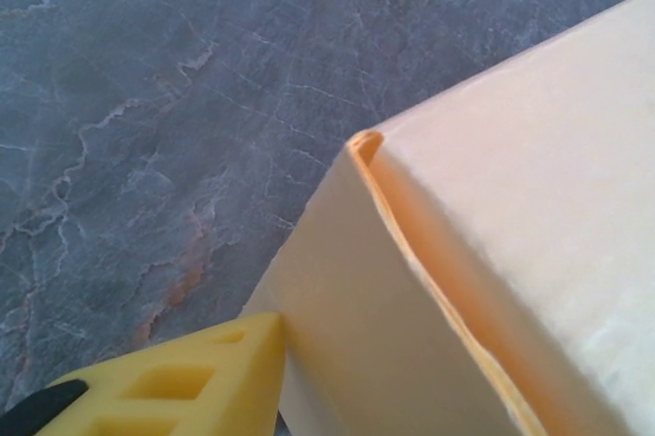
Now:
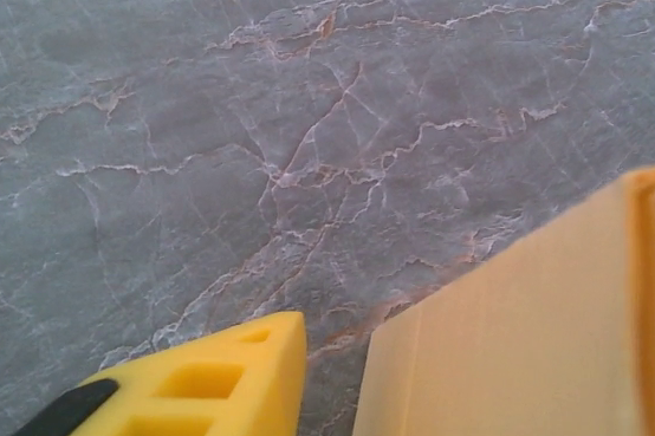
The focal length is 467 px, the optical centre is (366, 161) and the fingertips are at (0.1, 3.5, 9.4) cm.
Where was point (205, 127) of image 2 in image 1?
out of view
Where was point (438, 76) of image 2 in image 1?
[68, 69]
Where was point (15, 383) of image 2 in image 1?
out of view
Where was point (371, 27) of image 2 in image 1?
out of view
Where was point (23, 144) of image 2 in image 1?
out of view
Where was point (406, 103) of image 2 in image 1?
[47, 116]
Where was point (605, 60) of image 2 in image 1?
out of view
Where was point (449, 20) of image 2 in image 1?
out of view
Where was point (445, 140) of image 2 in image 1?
[114, 135]
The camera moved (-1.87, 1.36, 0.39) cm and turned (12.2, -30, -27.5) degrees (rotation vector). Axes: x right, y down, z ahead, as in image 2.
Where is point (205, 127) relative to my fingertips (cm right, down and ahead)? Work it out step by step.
Same point in image 1: out of view, so can't triangulate
Depth ≈ 13.4 cm
Right of the camera = (x − centre x) × depth ÷ focal length = (205 − 366) × 13.4 ÷ 467 = -4.6 cm
Down from the camera = (y − centre y) × depth ÷ focal length = (127 − 161) × 13.4 ÷ 467 = -1.0 cm
From the fingertips = (right, down, depth) − fingertips = (-4.6, -1.0, 13.4) − (0.1, 3.5, 9.4) = (-4.7, -4.5, 4.0) cm
Is that point where the fingertips would close? no
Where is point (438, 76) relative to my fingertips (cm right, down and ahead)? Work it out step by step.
Same point in image 1: (68, 69)
Lens distortion: small
Without the rotation = (68, 69) rotated by (-12.2, 30, 27.5) degrees = (382, 121)
Shift in x = 382 − 438 = -56 px
Pixels from centre = 382 − 366 = 16 px
Depth = (focal length × move right − pixels from centre × move ahead) ÷ shift = (467 × (-1.87) − 16 × 0.39) ÷ (-56) = (-873.29 − 6.24) ÷ (-56) = -879.53 ÷ (-56) = 15.7 cm
Right of the camera = (x − centre x) × depth ÷ focal length = (438 − 366) × 15.7 ÷ 467 = 2.4 cm
Down from the camera = (y − centre y) × depth ÷ focal length = (76 − 161) × 15.7 ÷ 467 = -2.9 cm
From the fingertips = (right, down, depth) − fingertips = (2.4, -2.9, 15.7) − (0.1, 3.5, 9.4) = (2.3, -6.4, 6.3) cm
Is that point where the fingertips would close? no
